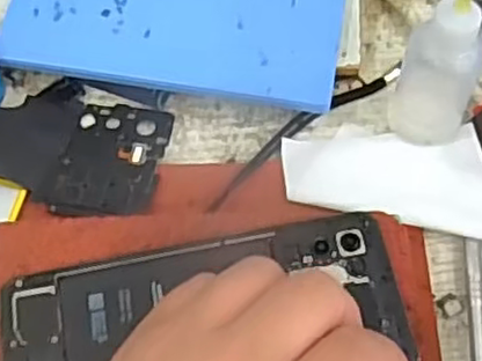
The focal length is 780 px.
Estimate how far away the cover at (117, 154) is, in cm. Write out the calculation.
Endpoints: (49, 209), (172, 115)
Actual size ≈ 7.6 cm
Size in the image = √((172 - 49)² + (209 - 115)²) = 155 px
Depth = focal length · actual size / size in the image = 780 · 7.6 / 155 = 38.2 cm
